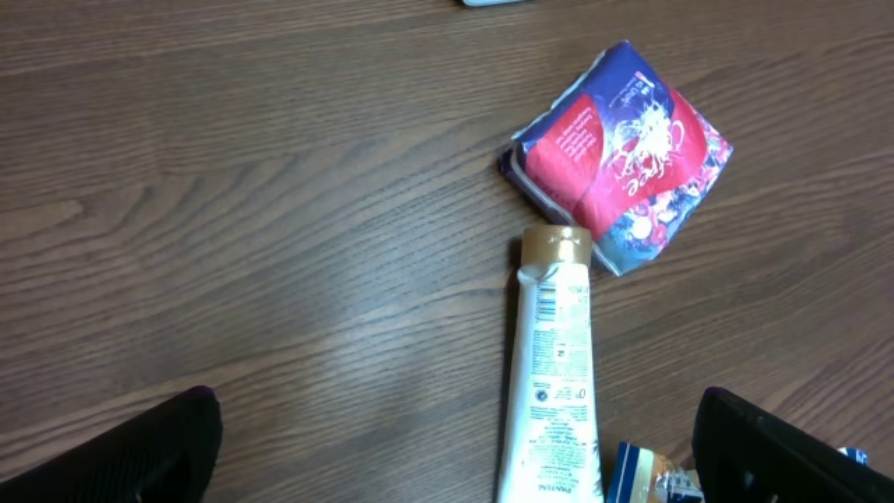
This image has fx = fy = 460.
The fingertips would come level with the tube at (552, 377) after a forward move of 6.3 inches.
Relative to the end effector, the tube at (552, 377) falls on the right.
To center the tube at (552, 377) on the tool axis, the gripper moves 2.7 inches right and 5.2 inches down.
